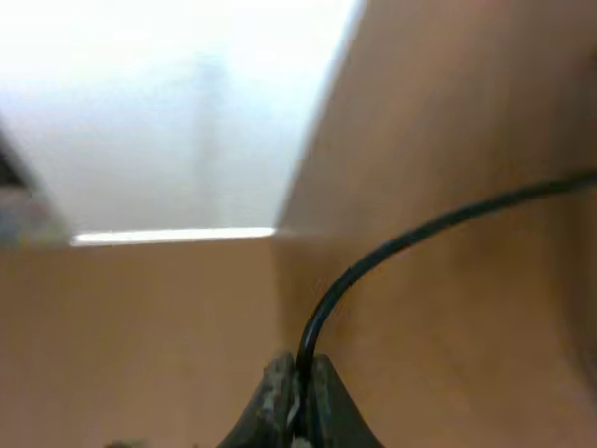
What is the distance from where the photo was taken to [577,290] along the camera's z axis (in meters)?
0.16

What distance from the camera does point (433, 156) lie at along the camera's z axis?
25.3 cm

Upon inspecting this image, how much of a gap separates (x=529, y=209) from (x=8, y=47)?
17.31 inches

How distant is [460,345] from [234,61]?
33.4 centimetres

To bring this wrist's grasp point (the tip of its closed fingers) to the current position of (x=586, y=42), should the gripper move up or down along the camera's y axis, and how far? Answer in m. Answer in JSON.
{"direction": "up", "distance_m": 0.104}

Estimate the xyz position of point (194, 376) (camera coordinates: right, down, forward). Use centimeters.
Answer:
(-16.5, 24.3, 64.7)

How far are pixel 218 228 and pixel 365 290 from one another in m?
0.43

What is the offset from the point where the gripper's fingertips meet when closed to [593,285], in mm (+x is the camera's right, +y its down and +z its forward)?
(110, -11, 55)

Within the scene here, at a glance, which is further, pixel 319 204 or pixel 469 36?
pixel 319 204

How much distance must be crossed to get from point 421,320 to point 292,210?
0.38 m

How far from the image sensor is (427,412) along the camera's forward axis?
263 mm

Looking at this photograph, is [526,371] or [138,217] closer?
[526,371]

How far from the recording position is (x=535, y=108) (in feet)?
0.57

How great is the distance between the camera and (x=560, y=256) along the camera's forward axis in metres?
0.16

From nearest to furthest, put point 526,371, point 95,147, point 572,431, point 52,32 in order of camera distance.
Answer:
point 572,431 → point 526,371 → point 52,32 → point 95,147

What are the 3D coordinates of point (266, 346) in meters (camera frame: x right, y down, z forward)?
(-0.053, 0.208, 0.689)

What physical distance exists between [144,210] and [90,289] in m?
0.17

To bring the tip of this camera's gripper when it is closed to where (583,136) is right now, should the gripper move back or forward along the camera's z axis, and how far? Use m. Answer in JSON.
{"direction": "forward", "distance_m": 0.058}

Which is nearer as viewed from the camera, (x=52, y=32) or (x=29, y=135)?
(x=52, y=32)

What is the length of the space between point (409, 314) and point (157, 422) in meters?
0.49

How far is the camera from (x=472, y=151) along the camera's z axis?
0.711 ft

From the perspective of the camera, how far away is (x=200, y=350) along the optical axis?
66.7cm

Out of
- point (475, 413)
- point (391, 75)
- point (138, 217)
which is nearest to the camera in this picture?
point (475, 413)

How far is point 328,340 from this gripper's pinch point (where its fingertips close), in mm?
386

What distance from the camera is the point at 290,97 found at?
462 mm

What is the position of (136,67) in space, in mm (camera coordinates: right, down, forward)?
(-161, -155, 402)

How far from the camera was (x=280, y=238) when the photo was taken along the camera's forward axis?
0.72 metres
